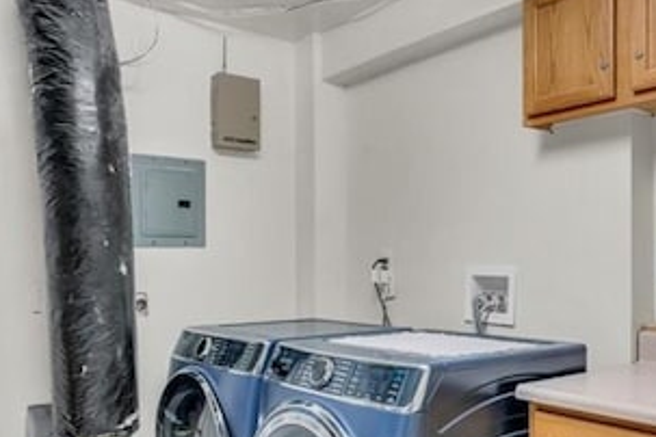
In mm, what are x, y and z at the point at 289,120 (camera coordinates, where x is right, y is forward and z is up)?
(-181, 3374, 472)

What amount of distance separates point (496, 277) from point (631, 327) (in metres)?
0.56

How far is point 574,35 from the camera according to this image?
201 cm

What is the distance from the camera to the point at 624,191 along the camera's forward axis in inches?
79.9

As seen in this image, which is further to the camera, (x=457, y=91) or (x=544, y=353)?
(x=457, y=91)

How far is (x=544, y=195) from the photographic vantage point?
2.30m

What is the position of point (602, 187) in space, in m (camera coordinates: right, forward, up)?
(0.87, 2.10, 0.10)

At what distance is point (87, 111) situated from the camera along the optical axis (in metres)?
2.39

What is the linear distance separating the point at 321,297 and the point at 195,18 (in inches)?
53.9

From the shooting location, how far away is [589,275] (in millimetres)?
2117

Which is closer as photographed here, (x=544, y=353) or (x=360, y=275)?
(x=544, y=353)

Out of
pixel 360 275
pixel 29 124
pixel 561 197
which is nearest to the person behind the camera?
pixel 561 197

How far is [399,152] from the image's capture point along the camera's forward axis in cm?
298

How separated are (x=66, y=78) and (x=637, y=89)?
5.94 feet

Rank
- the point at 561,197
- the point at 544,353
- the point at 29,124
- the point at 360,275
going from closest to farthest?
the point at 544,353
the point at 561,197
the point at 29,124
the point at 360,275

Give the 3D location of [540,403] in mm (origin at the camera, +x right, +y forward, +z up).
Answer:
(522, 1599, -456)

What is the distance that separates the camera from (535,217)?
2326 mm

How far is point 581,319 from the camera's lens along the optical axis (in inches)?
83.8

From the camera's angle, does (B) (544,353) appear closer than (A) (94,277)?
Yes

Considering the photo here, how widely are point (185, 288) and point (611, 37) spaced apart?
1.96 m

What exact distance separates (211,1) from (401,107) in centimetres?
90

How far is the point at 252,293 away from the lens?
3.17m

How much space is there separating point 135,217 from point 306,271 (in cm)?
85
